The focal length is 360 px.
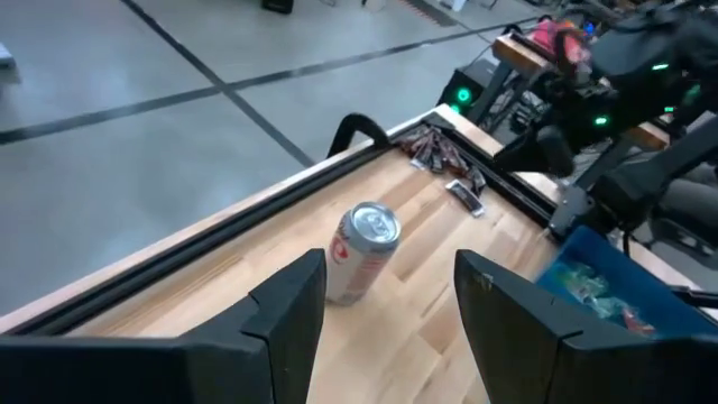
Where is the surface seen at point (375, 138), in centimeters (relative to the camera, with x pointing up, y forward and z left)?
(11.9, 65.1, -2.5)

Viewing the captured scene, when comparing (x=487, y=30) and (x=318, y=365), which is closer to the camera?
(x=318, y=365)

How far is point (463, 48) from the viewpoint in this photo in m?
4.126

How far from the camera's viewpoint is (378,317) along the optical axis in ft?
1.451

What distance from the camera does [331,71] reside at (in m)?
2.692

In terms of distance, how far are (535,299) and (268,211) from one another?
0.439 m

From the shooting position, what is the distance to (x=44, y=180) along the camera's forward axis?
134.1 centimetres

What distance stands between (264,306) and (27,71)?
7.582ft

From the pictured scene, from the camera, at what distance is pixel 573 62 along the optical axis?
36.3 cm

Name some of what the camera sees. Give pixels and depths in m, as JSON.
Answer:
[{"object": "silver drink can", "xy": [364, 249], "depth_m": 0.359}]

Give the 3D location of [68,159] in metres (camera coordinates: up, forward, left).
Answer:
(0.181, 1.436, 1.168)

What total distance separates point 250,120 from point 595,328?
2.092 metres

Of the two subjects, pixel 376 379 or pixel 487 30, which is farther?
pixel 487 30

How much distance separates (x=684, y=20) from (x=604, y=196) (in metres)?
0.338

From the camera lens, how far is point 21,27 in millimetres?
1870

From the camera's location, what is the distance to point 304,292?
7.7 centimetres

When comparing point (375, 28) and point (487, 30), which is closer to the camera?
point (375, 28)

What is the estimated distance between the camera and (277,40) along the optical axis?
9.000ft
